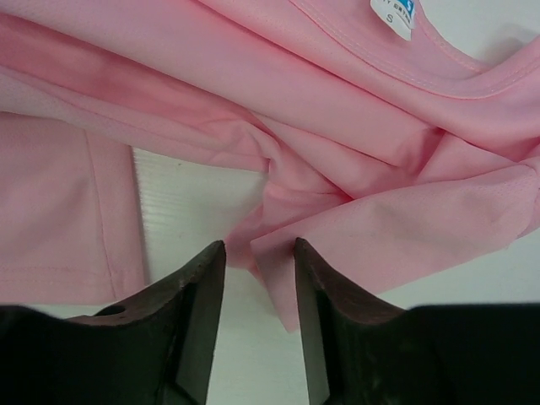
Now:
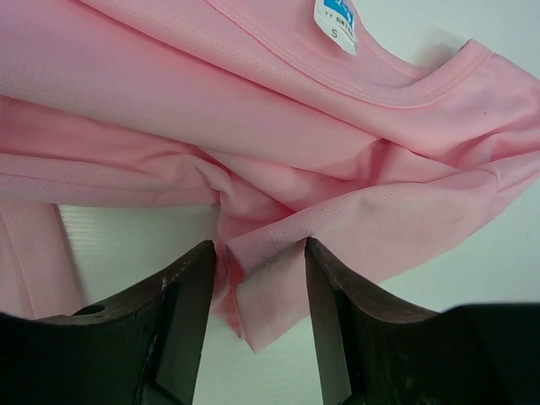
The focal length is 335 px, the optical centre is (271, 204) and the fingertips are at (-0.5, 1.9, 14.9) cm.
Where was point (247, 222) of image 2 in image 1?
[290, 191]
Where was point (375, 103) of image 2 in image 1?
[425, 89]
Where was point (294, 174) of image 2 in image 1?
[341, 151]
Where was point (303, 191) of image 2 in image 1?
[350, 169]
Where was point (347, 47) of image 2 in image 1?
[402, 33]
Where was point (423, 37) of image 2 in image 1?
[492, 32]
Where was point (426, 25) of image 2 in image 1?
[497, 20]
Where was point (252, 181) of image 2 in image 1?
[300, 153]
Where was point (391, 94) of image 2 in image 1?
[446, 84]
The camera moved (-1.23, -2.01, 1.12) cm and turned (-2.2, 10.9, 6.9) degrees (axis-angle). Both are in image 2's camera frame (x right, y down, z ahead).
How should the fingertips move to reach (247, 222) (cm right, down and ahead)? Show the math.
In image 1: (290, 191)
Lens distortion: small
Corrected for the turn = (290, 191) rotated by (2.2, -10.9, -6.9) degrees = (224, 180)
Shift in y = 180 - 222 = -42 px
Pixels from centre = 180 - 204 = -24 px
Depth = (focal length × move down - pixels from centre × move ahead) / shift = (335 × (-2.01) - (-24) × 1.12) / (-42) = (-673.35 - (-26.88)) / (-42) = -646.47 / (-42) = 15.4 cm
Right of the camera = (x - centre x) × depth / focal length = (247 - 271) × 15.4 / 335 = -1.1 cm
Down from the camera = (y - centre y) × depth / focal length = (222 - 204) × 15.4 / 335 = 0.8 cm
Offset = (right, down, depth) - fingertips = (-1.1, 0.8, 15.4) - (-0.5, 1.9, 14.9) = (-0.6, -1.1, 0.5) cm
Would closing now pinch that exact spot? maybe
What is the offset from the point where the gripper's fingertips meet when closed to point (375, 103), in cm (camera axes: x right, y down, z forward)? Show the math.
In image 1: (425, 89)
Lens distortion: small
Corrected for the turn = (425, 89) rotated by (2.2, -10.9, -6.9) degrees = (340, 69)
Shift in x = 340 - 375 = -35 px
Pixels from centre = 340 - 271 = 69 px
Depth = (focal length × move right - pixels from centre × move ahead) / shift = (335 × (-1.23) - 69 × 1.12) / (-35) = (-412.05 - 77.28) / (-35) = -489.33 / (-35) = 14.0 cm
Right of the camera = (x - centre x) × depth / focal length = (375 - 271) × 14.0 / 335 = 4.3 cm
Down from the camera = (y - centre y) × depth / focal length = (103 - 204) × 14.0 / 335 = -4.2 cm
Offset = (right, down, depth) - fingertips = (4.3, -4.2, 14.0) - (-0.5, 1.9, 14.9) = (4.8, -6.1, -0.9) cm
Would closing now pinch that exact spot? no
